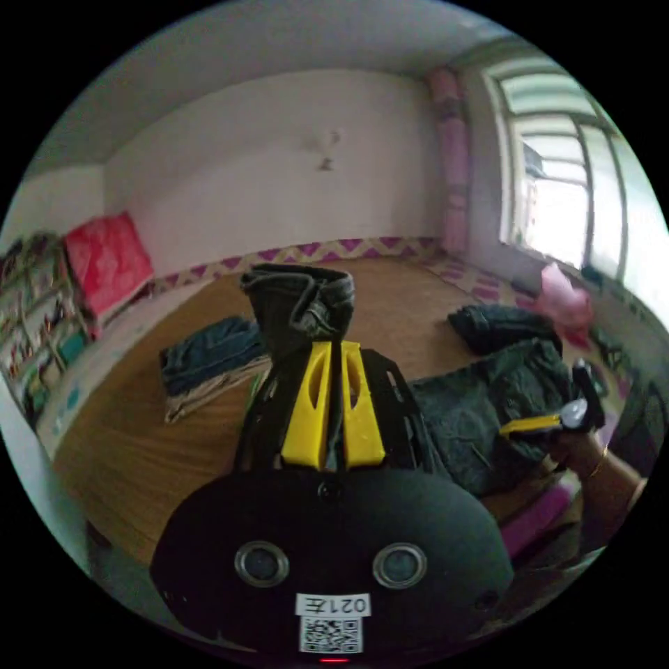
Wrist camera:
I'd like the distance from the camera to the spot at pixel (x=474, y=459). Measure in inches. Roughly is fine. approximately 11 in
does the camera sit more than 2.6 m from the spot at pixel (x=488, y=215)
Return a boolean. false
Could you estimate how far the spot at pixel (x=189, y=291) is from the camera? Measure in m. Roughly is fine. approximately 1.47 m
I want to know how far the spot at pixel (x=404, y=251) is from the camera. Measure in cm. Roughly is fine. approximately 183 cm
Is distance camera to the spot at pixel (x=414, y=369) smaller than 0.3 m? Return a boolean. false
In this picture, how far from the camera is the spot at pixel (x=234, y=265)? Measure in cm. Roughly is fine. approximately 174 cm
